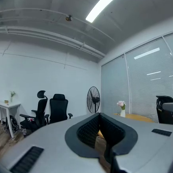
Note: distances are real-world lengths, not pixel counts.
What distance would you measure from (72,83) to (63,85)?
0.311 meters

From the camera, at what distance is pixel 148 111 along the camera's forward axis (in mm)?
756

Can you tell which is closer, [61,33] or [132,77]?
[132,77]

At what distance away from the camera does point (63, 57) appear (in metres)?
2.094

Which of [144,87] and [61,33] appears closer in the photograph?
[144,87]

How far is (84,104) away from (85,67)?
56.46 inches

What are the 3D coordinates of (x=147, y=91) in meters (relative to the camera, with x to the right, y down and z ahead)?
(1.242, 0.134, 0.824)

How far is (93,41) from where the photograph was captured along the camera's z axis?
2.386 metres

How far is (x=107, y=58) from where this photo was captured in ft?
6.938

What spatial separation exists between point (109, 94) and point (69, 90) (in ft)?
4.456

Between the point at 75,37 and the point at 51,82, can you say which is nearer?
the point at 51,82

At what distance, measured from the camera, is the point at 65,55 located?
213.1cm

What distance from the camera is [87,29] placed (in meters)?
1.833

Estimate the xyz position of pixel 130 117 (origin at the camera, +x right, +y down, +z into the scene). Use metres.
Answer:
(0.826, 0.631, 0.885)

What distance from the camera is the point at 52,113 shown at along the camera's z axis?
1.592m

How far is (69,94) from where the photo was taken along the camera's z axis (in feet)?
6.650

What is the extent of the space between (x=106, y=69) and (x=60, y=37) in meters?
1.921
